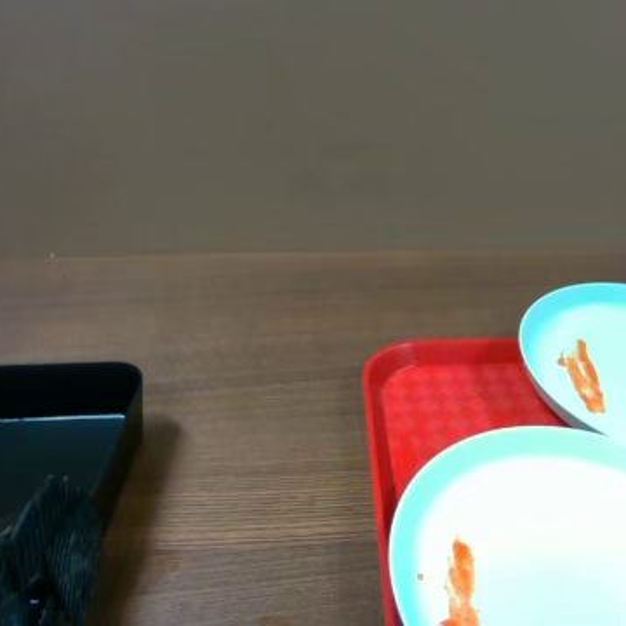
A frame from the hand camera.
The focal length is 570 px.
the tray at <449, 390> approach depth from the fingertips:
10.4 in
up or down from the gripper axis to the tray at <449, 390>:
down
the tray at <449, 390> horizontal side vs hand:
right
